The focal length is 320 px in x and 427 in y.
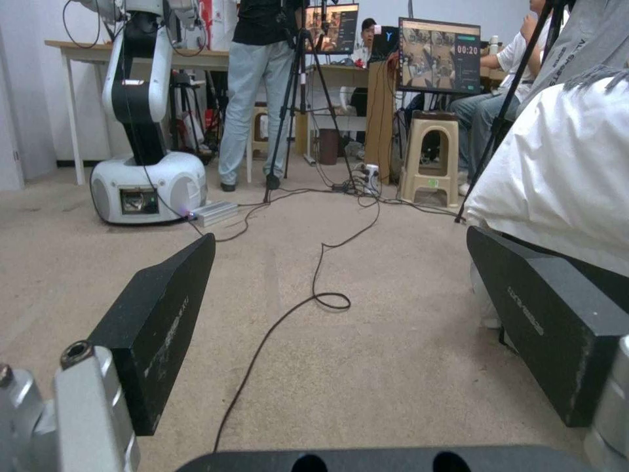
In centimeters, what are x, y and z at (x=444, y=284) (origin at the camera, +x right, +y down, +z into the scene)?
(46.3, 11.6, 114.6)

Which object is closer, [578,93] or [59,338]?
[578,93]

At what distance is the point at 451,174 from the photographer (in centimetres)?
193.9

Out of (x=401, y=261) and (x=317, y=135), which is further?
(x=317, y=135)

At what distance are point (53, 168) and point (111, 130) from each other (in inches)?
18.53

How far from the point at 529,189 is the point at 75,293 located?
1292 mm

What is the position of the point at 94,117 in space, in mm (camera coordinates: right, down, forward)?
(-1695, -710, 2405)

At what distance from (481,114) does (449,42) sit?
0.41m

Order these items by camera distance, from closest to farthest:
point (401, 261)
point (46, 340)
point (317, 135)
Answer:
point (46, 340) → point (401, 261) → point (317, 135)

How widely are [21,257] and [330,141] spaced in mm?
2143

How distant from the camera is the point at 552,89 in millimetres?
680

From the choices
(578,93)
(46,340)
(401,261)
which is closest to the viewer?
(578,93)

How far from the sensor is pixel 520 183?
0.66 meters

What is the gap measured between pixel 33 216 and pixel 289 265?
140.3 centimetres

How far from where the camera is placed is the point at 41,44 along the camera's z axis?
2275mm

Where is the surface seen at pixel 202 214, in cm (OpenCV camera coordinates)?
(-55.6, -9.9, 155.4)

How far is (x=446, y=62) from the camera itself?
202.5cm

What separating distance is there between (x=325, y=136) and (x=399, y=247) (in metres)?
1.59

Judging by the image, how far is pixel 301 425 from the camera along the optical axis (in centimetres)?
65.5

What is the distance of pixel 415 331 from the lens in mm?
922

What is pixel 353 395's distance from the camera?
2.380 ft

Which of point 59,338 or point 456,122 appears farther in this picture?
point 456,122

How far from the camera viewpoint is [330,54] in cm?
282.4
